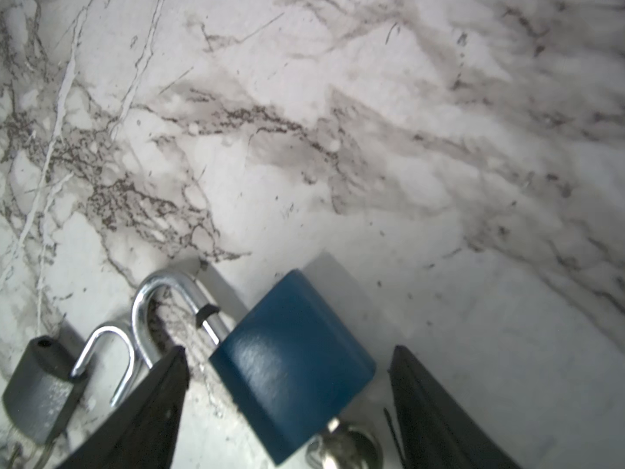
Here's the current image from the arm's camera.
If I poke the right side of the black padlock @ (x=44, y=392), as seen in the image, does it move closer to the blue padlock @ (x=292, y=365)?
no
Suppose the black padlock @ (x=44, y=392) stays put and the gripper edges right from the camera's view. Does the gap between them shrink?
no
